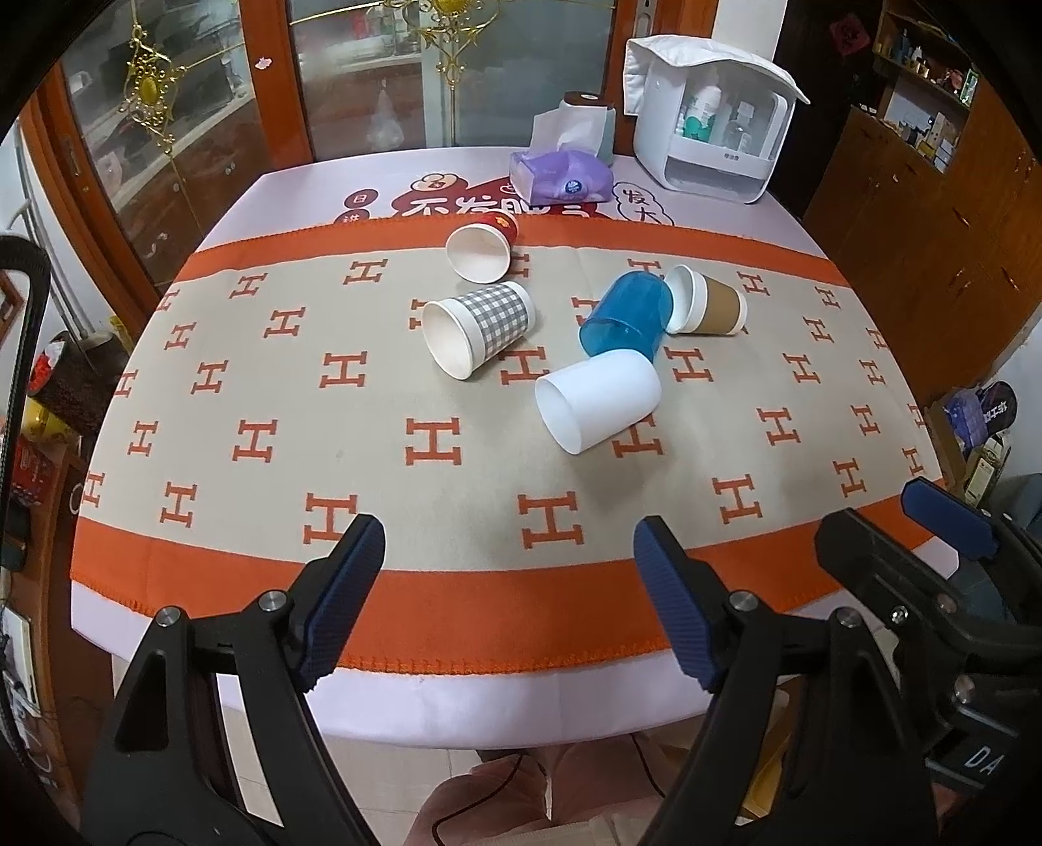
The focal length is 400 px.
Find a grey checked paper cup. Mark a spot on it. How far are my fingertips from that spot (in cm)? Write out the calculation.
Where the fingertips would meet: pixel (511, 515), depth ≈ 13.1 cm
Grey checked paper cup: pixel (479, 326), depth ≈ 32.9 cm
Ahead = object depth - fingertip depth = 32.9 - 13.1 = 19.8 cm
Right of the fingertips ≈ -2.7 cm
Down from the fingertips ≈ -10.6 cm
Straight-line distance = sqrt(ahead^2 + right^2 + down^2) = sqrt(19.8^2 + (-2.7)^2 + (-10.6)^2) = 22.6 cm
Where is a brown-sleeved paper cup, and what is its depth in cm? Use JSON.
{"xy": [707, 301], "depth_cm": 36.9}
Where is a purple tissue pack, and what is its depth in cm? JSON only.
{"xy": [561, 176], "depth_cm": 51.7}
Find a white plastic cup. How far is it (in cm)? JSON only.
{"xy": [596, 399], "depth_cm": 30.2}
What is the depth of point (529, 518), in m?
0.308
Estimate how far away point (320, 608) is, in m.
0.075
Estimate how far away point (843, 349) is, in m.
0.439
